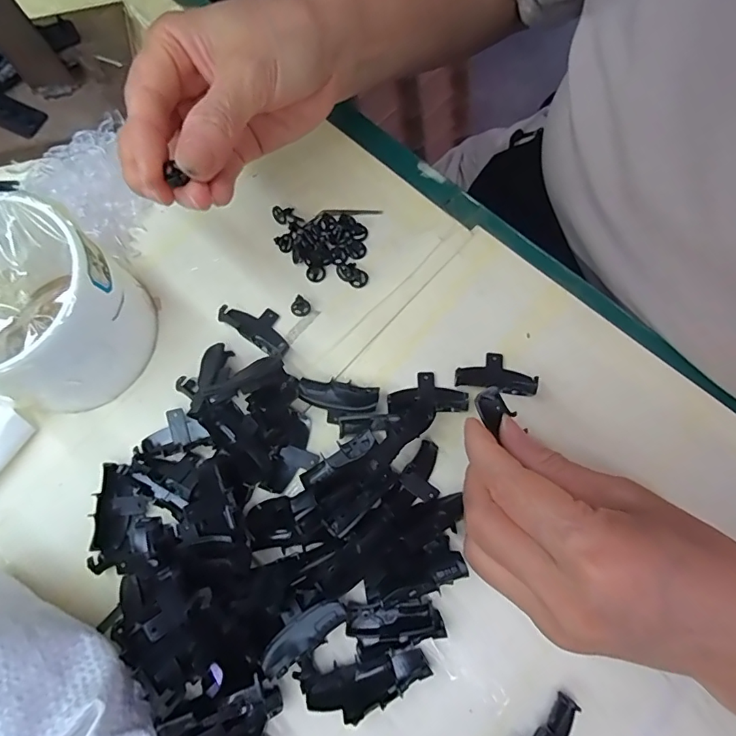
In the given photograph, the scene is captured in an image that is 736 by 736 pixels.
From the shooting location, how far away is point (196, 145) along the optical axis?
0.646ft

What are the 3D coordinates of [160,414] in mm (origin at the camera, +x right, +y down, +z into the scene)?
(-110, 25, 258)

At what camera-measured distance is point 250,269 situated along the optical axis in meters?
0.28

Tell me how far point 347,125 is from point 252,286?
0.12 metres

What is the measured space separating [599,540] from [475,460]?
58 millimetres

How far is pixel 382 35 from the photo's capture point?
0.864 feet

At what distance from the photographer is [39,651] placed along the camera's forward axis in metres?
0.17

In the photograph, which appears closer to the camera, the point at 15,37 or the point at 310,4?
the point at 310,4

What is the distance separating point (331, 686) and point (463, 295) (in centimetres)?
20.5

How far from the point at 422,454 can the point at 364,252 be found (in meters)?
0.12

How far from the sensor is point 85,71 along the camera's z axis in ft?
1.00

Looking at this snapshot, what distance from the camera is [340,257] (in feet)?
0.91

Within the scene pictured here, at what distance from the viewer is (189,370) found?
26.4cm

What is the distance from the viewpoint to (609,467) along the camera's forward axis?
0.24m

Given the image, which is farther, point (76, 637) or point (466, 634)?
point (466, 634)

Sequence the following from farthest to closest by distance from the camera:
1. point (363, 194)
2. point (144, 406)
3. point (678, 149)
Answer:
1. point (363, 194)
2. point (144, 406)
3. point (678, 149)

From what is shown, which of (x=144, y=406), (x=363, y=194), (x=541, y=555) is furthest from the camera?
(x=363, y=194)

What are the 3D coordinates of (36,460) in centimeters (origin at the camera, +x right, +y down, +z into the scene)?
(-17.3, 4.8, 25.4)

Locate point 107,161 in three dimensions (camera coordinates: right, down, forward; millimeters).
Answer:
(-153, -122, 285)

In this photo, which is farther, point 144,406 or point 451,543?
point 144,406

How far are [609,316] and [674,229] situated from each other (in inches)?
2.14

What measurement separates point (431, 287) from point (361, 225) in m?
0.06

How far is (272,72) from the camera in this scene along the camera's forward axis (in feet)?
0.69
